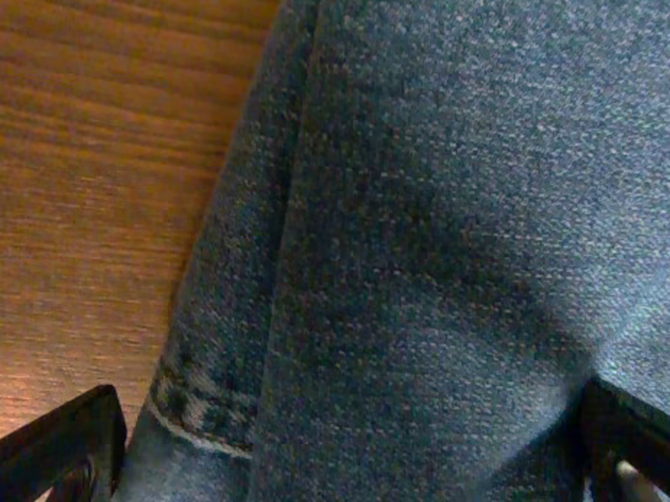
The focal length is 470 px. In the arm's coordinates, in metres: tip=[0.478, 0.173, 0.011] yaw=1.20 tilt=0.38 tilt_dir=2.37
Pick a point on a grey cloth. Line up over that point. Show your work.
Grey cloth: at (512, 224)
Spot straight below the gripper: (349, 409)
Error right in the picture ≈ 0.028 m
Error up in the picture ≈ 0.038 m
Picture right, in the arm's axes = (cos(yaw), sin(yaw)) = (cos(1.20), sin(1.20)) = (0.362, 0.932)
Picture up, in the arm's axes = (-sin(yaw), cos(yaw)) = (-0.932, 0.362)
Move = error right × picture right + error up × picture up = 0.028 × (0.362, 0.932) + 0.038 × (-0.932, 0.362) = (-0.025, 0.040) m
Target = tip + move = (0.478, 0.173) + (-0.025, 0.040) = (0.453, 0.213) m
Distance to move = √((-0.025)² + 0.040²) = 0.047 m
Already lined up (within 0.02 m)? 0.047 ≥ 0.02, so no
